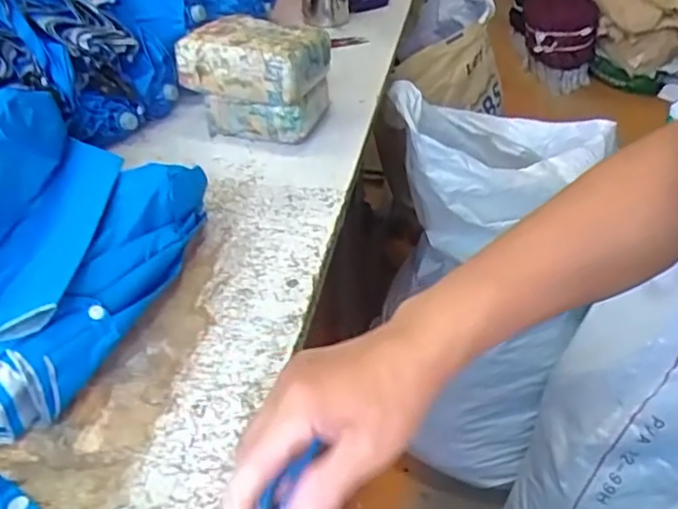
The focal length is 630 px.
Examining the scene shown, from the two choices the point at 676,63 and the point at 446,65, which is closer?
the point at 446,65

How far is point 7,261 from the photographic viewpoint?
524 mm

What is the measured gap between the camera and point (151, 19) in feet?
2.684

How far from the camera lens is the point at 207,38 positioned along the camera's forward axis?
2.372 feet

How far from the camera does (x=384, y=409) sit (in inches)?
12.06

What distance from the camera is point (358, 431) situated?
0.302 m

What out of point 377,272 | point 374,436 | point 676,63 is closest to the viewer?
point 374,436

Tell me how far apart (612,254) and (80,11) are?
700mm

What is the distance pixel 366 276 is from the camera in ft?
5.853

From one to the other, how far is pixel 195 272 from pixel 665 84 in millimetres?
2405

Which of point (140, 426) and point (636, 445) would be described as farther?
point (636, 445)

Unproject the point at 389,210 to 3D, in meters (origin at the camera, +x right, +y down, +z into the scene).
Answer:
(0.144, -0.126, 1.776)

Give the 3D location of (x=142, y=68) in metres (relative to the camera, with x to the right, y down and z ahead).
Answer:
(-0.253, -0.239, 0.815)

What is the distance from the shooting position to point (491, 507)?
1171 mm

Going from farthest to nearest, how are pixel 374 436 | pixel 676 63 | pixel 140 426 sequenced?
pixel 676 63, pixel 140 426, pixel 374 436

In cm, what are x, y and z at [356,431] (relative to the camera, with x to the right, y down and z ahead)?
(0.9, 8.5, 30.2)

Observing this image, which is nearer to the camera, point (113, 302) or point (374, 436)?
point (374, 436)

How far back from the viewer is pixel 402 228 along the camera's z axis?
1.816 meters

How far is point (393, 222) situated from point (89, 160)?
122.3 cm

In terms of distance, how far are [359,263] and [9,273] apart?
50.22 inches

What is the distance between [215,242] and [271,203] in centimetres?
8.4

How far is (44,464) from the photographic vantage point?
433 mm

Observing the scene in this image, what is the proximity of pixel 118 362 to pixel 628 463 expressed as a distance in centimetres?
64.1
